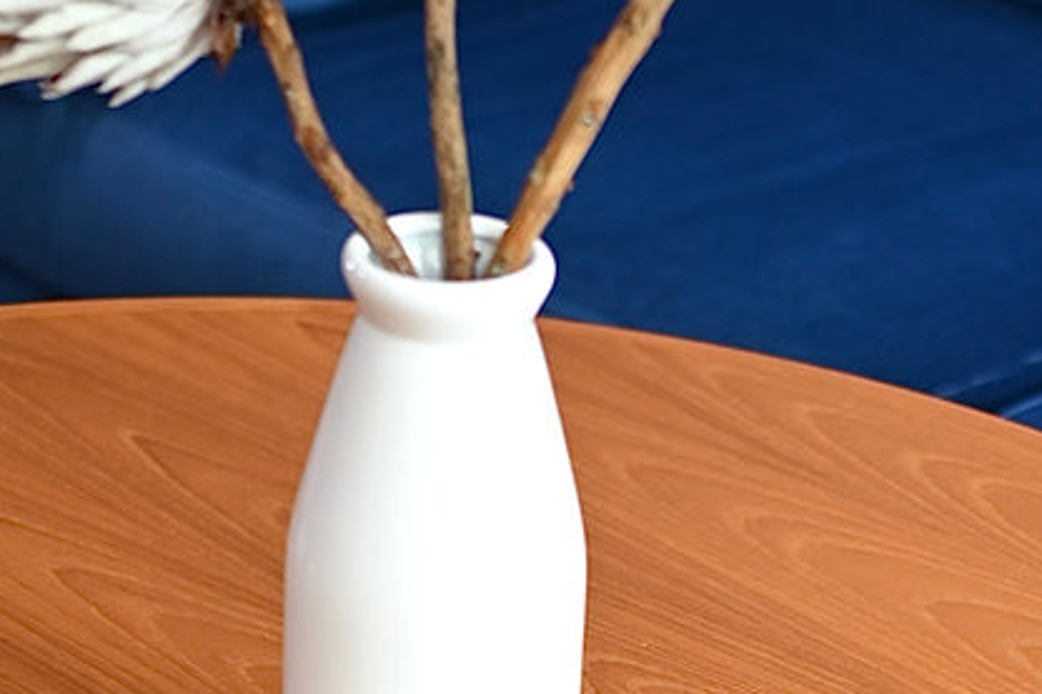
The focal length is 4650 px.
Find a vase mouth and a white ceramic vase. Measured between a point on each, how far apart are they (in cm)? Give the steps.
Vase mouth: at (437, 289), depth ≈ 104.8 cm
White ceramic vase: at (434, 630), depth ≈ 108.3 cm
Gap in the image plane ≈ 7.4 cm
Depth gap = 108.3 - 104.8 = 3.5 cm
Total distance = √(gap in the image plane² + depth gap²) = √(7.4² + 3.5²) = 8.2 cm
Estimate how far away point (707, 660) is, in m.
1.32
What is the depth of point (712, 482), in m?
1.42
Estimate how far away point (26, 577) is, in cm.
130.1
